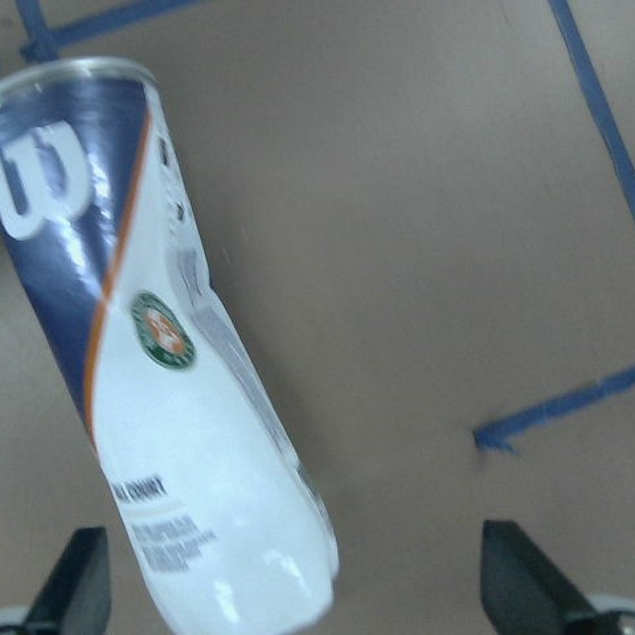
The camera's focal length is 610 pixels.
how far sideways is the can seen at (x=66, y=142) from the tool tip
Reply in plain English.
6.8 cm to the left, roughly.
Distance the end effector must still advance to draw even with the can seen at (x=66, y=142)? Reply in plain English.
4.2 cm more.
What vertical correction in the tool frame aligns the tool tip with the can seen at (x=66, y=142)? Reply in plain English.
It's 11.0 cm up.
